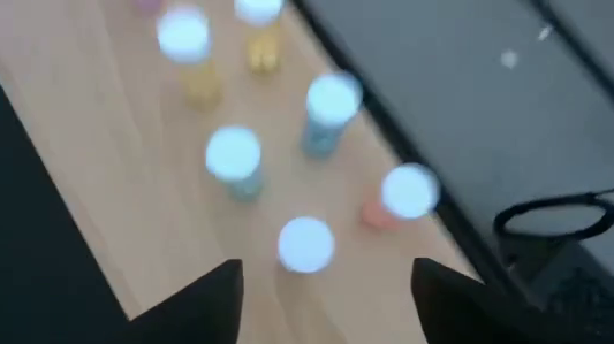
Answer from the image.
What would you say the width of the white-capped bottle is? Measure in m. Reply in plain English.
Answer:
About 0.027m.
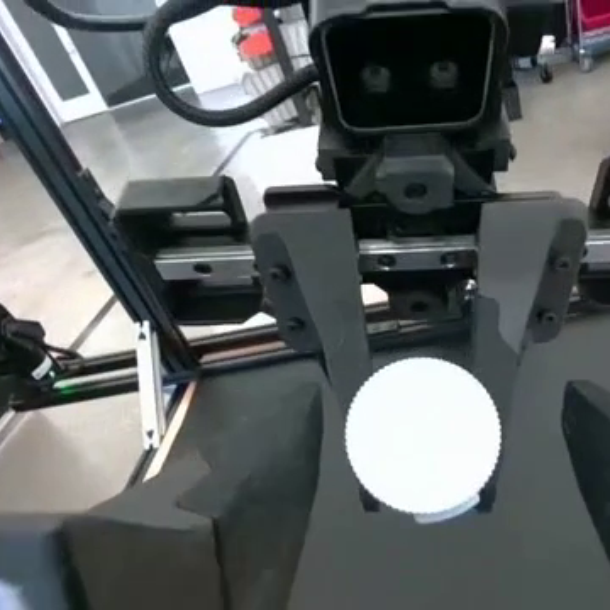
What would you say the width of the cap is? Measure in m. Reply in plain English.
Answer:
About 0.028m.
